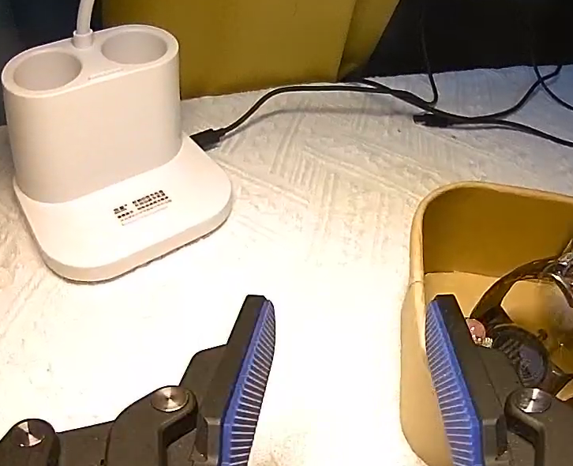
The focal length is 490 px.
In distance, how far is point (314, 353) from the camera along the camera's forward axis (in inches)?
7.58

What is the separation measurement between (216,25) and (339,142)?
0.11m

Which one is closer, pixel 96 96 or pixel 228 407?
pixel 228 407

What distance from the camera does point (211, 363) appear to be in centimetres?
9.6

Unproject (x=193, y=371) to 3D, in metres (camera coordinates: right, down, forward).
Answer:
(-0.019, 0.028, 0.094)

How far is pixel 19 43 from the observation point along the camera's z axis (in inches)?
9.82

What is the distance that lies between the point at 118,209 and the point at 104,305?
0.156ft

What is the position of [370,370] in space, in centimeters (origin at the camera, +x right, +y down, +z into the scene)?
(3.3, 5.6, 18.9)

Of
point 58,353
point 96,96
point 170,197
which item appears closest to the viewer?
point 58,353

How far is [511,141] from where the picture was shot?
325 millimetres

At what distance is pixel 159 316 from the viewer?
0.20 m

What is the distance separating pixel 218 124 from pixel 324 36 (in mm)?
97

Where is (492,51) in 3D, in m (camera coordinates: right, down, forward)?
(0.198, -0.174, 0.418)

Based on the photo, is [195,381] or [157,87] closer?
[195,381]

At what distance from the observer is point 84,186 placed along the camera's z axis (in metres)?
0.22

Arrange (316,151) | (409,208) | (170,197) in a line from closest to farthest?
(170,197)
(409,208)
(316,151)

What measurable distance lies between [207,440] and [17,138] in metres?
0.18

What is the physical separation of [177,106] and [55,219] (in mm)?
84

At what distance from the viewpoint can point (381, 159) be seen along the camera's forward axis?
11.44 inches

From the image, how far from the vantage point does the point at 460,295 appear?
0.696 feet

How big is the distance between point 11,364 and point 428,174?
0.25 meters

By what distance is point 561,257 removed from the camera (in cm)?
14.6
